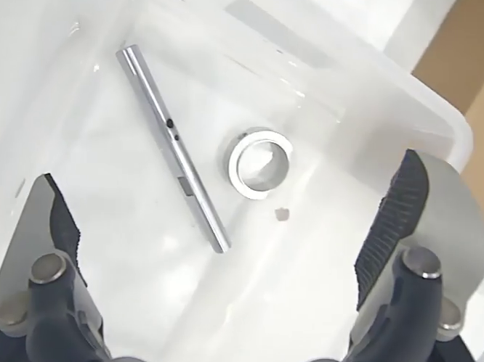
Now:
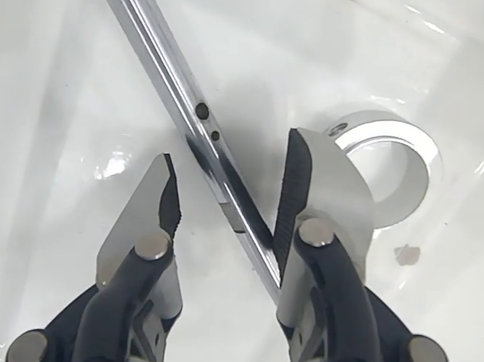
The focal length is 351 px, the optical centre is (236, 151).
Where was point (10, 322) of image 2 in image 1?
hidden
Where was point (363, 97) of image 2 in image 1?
[254, 120]
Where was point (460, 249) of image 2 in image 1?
[309, 209]
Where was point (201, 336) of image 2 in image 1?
[152, 281]
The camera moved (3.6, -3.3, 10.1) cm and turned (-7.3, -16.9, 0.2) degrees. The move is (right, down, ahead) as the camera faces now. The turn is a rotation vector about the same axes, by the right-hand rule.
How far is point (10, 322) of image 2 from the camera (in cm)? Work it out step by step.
In image 1: hidden, so can't triangulate
Estimated depth: about 17.7 cm
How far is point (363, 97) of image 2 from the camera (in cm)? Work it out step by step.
In image 1: (254, 120)
Lens distortion: small
With the camera's turn undone = (254, 120) rotated by (7.3, 16.9, -0.2) degrees = (364, 70)
Shift in y = 70 - 97 = -27 px
Pixels from centre = 70 - 151 = -81 px
Depth = (focal length * move down - pixels from centre * move ahead) / shift = (351 * (-3.3) - (-81) * 10.1) / (-27) = (-1158.3 - (-818.1)) / (-27) = -340.2 / (-27) = 12.6 cm
